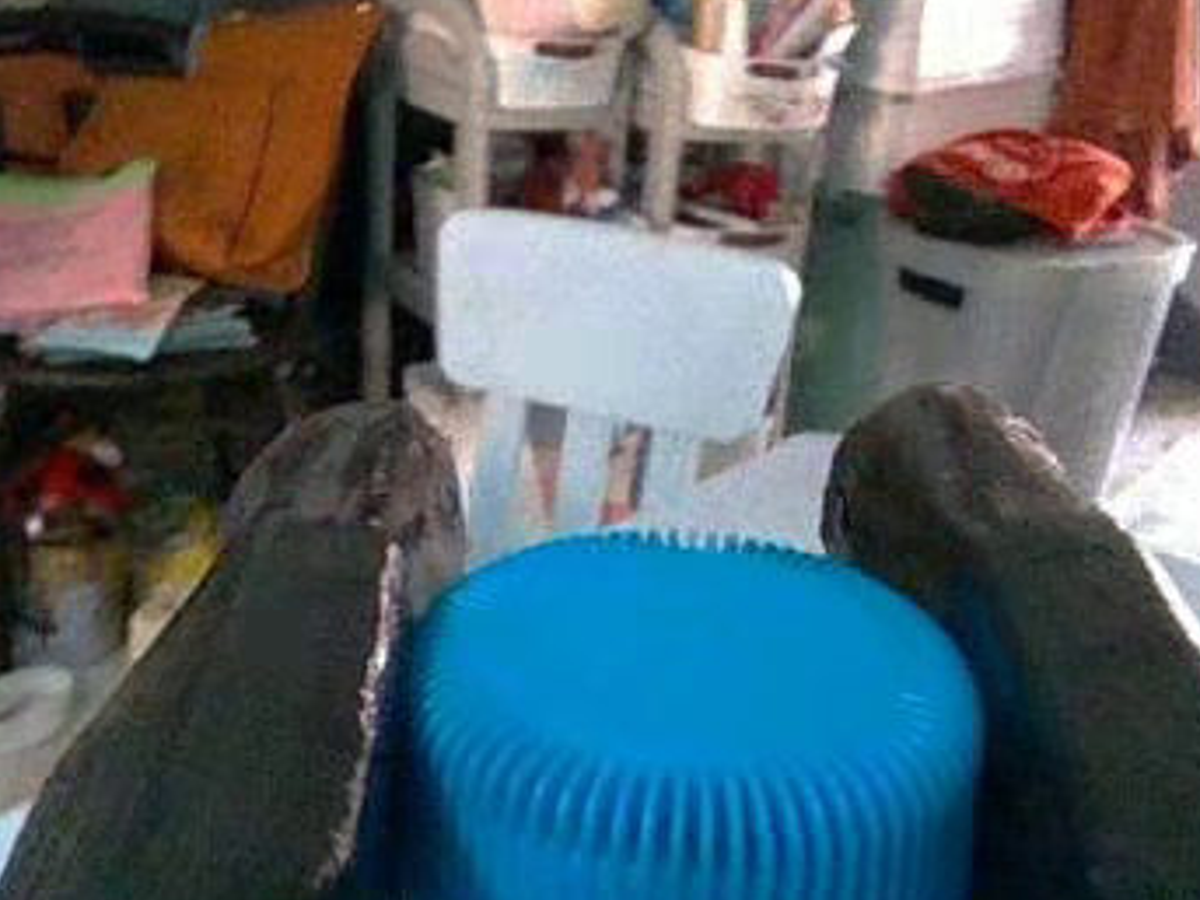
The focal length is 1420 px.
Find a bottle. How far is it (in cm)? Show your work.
Pixel: (690, 761)
Endpoints: (406, 876), (962, 897)
Span in pixels = √((962 - 406)² + (897 - 876)²) = 556 px
Physical span ≈ 2.6 cm
Distance from the camera = focal length · physical span / span in pixels = 1420 · 2.6 / 556 = 6.6 cm
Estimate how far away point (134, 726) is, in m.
0.064
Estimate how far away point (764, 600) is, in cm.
7.5
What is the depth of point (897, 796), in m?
0.063
